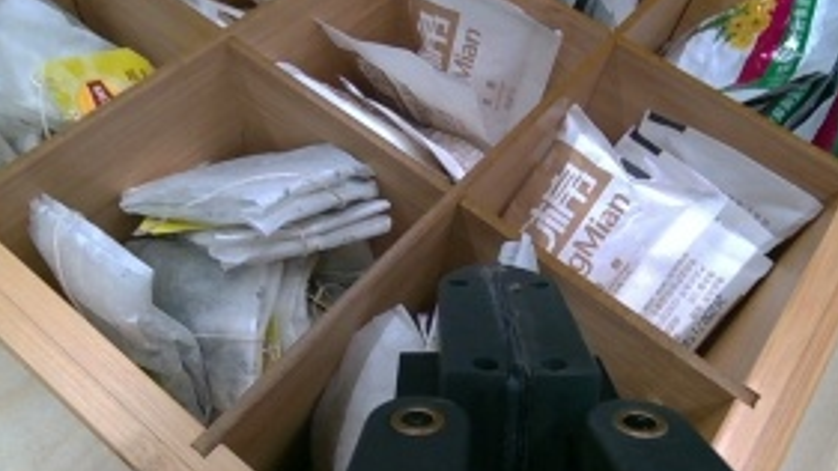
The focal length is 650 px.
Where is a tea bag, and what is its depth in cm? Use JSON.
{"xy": [102, 275], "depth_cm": 12.0}
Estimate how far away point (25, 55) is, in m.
0.150
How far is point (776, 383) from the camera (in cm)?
12.3
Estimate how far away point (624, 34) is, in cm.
17.0
